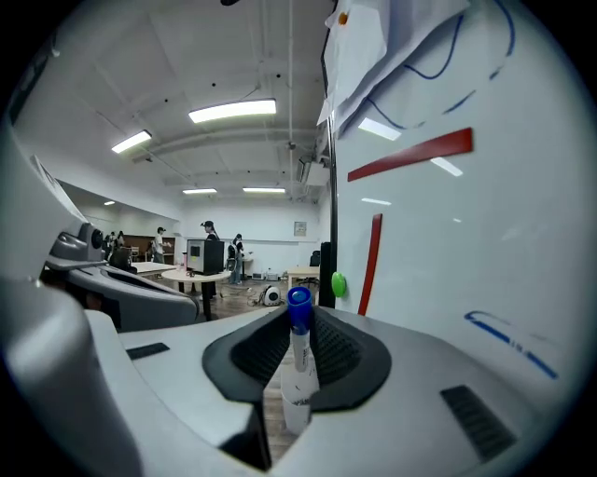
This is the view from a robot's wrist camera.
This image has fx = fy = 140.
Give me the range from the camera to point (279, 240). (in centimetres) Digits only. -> 468.5
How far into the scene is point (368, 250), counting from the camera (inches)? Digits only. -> 4.3
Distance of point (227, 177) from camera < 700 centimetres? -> yes
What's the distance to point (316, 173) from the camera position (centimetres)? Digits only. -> 301.4
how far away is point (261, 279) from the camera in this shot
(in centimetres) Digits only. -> 462.2
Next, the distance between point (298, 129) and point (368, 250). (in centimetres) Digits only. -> 300.3
